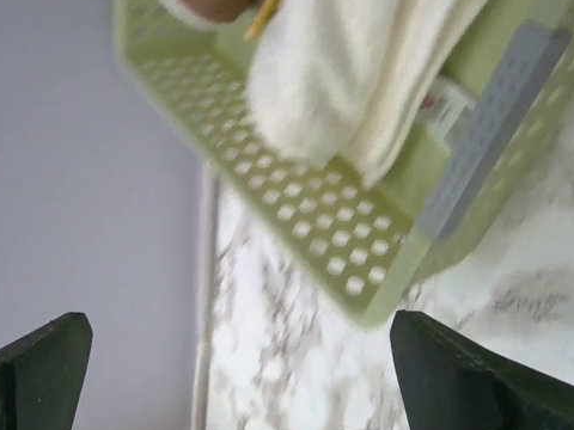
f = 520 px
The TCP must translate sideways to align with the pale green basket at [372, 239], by 67 millimeters right.
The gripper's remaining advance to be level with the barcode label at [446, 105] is 152 millimeters.
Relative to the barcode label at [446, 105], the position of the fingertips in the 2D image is lower.
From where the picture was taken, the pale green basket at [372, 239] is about 289 millimeters away.
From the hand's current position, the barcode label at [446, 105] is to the right.
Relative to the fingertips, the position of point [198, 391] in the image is lower.
